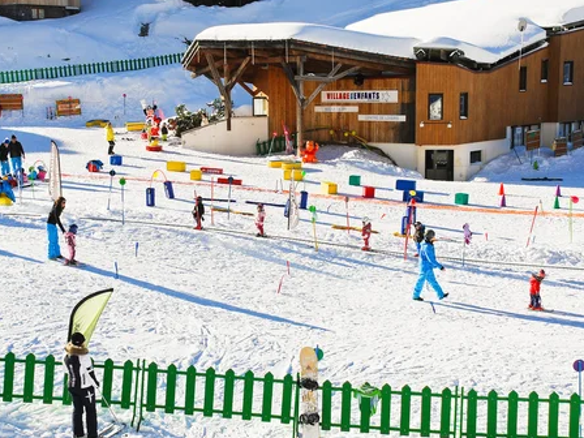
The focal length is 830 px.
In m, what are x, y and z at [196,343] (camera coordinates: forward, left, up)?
(13.07, 1.51, -1.96)

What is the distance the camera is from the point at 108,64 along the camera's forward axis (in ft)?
153

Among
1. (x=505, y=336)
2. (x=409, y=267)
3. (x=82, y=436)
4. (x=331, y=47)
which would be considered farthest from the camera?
(x=331, y=47)

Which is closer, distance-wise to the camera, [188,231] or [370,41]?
[188,231]

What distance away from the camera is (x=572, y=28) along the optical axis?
37837 millimetres

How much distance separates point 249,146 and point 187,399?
25697 millimetres

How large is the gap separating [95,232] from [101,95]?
2545 cm

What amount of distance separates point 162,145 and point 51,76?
14.7 metres

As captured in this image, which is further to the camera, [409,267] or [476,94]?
[476,94]

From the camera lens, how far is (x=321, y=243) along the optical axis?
19.5 metres

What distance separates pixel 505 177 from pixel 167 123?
14.4 meters

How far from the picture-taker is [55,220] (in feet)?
54.2

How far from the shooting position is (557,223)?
22021 millimetres

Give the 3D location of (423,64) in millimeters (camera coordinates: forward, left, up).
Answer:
(31646, -4951, 5846)

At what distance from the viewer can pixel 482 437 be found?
393 inches

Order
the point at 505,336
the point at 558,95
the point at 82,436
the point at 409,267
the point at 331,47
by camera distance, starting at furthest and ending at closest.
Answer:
1. the point at 558,95
2. the point at 331,47
3. the point at 409,267
4. the point at 505,336
5. the point at 82,436

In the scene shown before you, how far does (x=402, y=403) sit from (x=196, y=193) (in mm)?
14325

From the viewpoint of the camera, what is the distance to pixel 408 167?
108 ft

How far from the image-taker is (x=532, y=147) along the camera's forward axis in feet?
116

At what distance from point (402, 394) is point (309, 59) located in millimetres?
25889

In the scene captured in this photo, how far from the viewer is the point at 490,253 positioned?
19.1 meters

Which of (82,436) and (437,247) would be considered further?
(437,247)

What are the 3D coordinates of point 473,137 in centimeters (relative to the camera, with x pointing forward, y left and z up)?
(3251, -704, 316)
